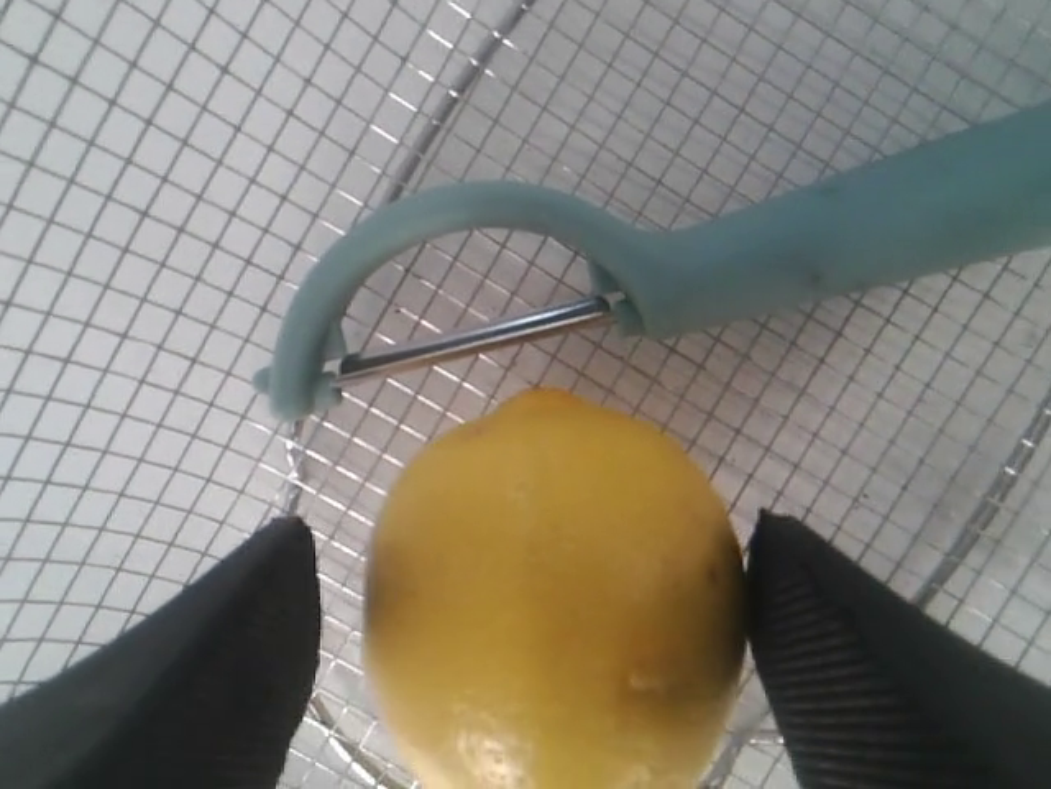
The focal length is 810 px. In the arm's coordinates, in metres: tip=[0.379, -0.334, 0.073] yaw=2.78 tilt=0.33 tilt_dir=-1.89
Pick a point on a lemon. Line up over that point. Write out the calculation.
Lemon: pixel (557, 592)
Going straight down, the gripper lands at: (534, 573)
Error right in the image ~ 0.003 m
Error up in the image ~ 0.004 m
Image right, in the arm's axes = (cos(yaw), sin(yaw)) = (cos(2.78), sin(2.78)) = (-0.935, 0.354)
Image up, in the arm's axes = (-sin(yaw), cos(yaw)) = (-0.354, -0.935)
Move = error right * image right + error up * image up = 0.003 * (-0.935, 0.354) + 0.004 * (-0.354, -0.935) = (-0.004, -0.003) m
New position = tip + move = (0.379, -0.334) + (-0.004, -0.003) = (0.375, -0.337) m
Length of the move = sqrt((-0.004)**2 + (-0.003)**2) = 0.005 m
Lined up before the move (within 0.02 m)? 0.005 < 0.02, so yes
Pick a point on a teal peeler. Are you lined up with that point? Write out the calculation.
Teal peeler: pixel (790, 247)
Going straight down, the gripper lands at: (534, 573)
Error right in the image ~ 0.041 m
Error up in the image ~ 0.050 m
Image right, in the arm's axes = (cos(yaw), sin(yaw)) = (cos(2.78), sin(2.78)) = (-0.935, 0.354)
Image up, in the arm's axes = (-sin(yaw), cos(yaw)) = (-0.354, -0.935)
Move = error right * image right + error up * image up = 0.041 * (-0.935, 0.354) + 0.050 * (-0.354, -0.935) = (-0.056, -0.032) m
New position = tip + move = (0.379, -0.334) + (-0.056, -0.032) = (0.323, -0.366) m
Length of the move = sqrt((-0.056)**2 + (-0.032)**2) = 0.064 m
Lined up (within 0.02 m)? 0.064 >= 0.02, so no
